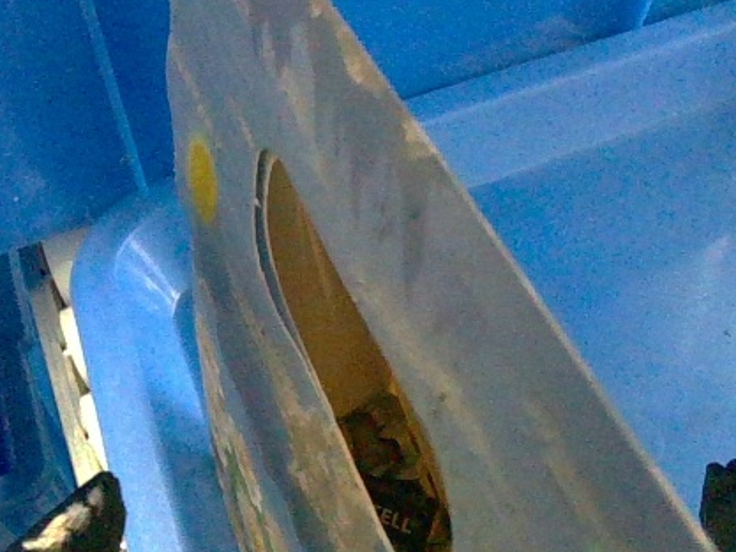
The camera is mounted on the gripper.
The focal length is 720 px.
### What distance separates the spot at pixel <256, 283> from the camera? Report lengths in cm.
Roughly 11.5 cm from the viewpoint.

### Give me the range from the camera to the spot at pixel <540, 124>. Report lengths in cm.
It's roughly 27.5 cm from the lens.

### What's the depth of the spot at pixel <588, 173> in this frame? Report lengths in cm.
I'd say 27.9 cm.

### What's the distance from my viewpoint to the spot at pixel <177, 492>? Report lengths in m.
Roughly 0.169 m from the viewpoint.

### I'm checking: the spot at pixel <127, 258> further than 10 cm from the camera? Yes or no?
Yes

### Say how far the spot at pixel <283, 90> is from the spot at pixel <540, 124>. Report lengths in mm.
Somewhere around 205 mm.

